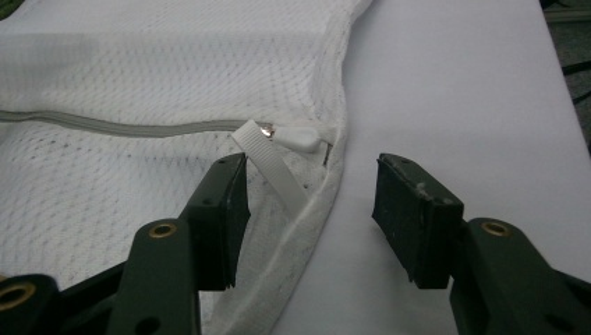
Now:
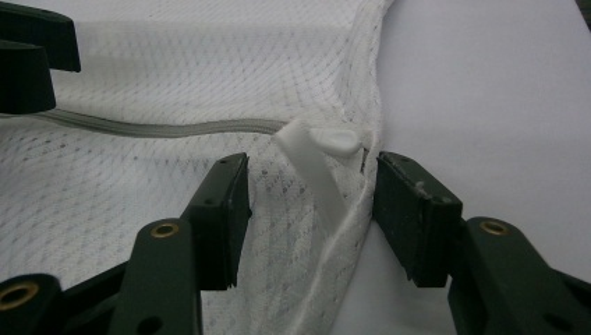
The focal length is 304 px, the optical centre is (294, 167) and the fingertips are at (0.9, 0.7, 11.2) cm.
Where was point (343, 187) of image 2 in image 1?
[304, 178]
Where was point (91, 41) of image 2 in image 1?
[93, 50]
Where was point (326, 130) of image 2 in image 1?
[292, 128]
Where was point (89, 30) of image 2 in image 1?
[92, 40]
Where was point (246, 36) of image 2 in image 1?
[230, 43]
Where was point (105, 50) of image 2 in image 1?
[105, 59]
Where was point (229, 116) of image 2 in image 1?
[210, 117]
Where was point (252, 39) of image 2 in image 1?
[237, 46]
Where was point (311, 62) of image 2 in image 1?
[289, 65]
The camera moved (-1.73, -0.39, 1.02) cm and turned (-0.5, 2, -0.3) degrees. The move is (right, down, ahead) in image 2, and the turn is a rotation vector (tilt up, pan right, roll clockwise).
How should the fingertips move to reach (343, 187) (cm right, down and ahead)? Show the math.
Match in image 1: (304, 178)
Lens distortion: small
Corrected for the turn = (304, 178) rotated by (0.5, -2, 0.3) degrees = (293, 175)
Shift in x = 293 - 343 = -50 px
Pixels from centre = 293 - 294 = -1 px
Depth = (focal length × move right - pixels from centre × move ahead) / shift = (304 × (-1.73) - (-1) × 1.02) / (-50) = (-525.92 - (-1.02)) / (-50) = -524.9 / (-50) = 10.5 cm
Right of the camera = (x - centre x) × depth / focal length = (343 - 294) × 10.5 / 304 = 1.7 cm
Down from the camera = (y - centre y) × depth / focal length = (187 - 167) × 10.5 / 304 = 0.7 cm
Offset = (right, down, depth) - fingertips = (1.7, 0.7, 10.5) - (0.9, 0.7, 11.2) = (0.8, 0.0, -0.7) cm
Between the fingers? yes
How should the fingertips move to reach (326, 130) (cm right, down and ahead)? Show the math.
Match in image 1: (292, 128)
Lens distortion: small
Corrected for the turn = (292, 128) rotated by (0.5, -2, 0.3) degrees = (282, 125)
Shift in x = 282 - 326 = -44 px
Pixels from centre = 282 - 294 = -12 px
Depth = (focal length × move right - pixels from centre × move ahead) / shift = (304 × (-1.73) - (-12) × 1.02) / (-44) = (-525.92 - (-12.24)) / (-44) = -513.68 / (-44) = 11.7 cm
Right of the camera = (x - centre x) × depth / focal length = (326 - 294) × 11.7 / 304 = 1.2 cm
Down from the camera = (y - centre y) × depth / focal length = (130 - 167) × 11.7 / 304 = -1.4 cm
Offset = (right, down, depth) - fingertips = (1.2, -1.4, 11.7) - (0.9, 0.7, 11.2) = (0.3, -2.1, 0.5) cm
Between the fingers? no
